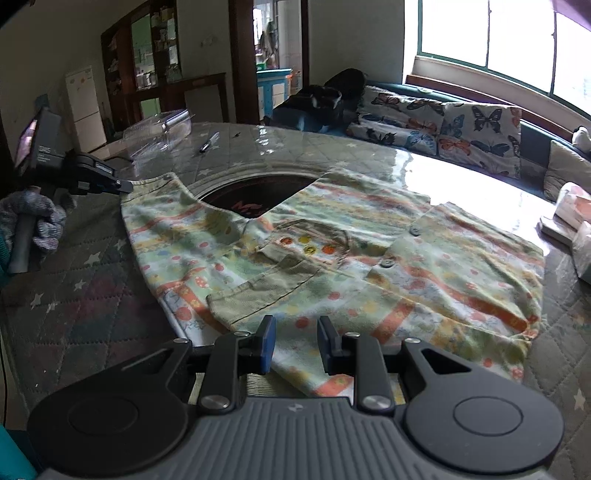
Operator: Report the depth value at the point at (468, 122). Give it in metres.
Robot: 1.353
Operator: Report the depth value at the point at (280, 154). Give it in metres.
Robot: 0.491
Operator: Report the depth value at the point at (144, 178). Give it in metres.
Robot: 0.442
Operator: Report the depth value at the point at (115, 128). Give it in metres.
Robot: 3.661
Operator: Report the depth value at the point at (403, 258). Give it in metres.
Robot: 0.252
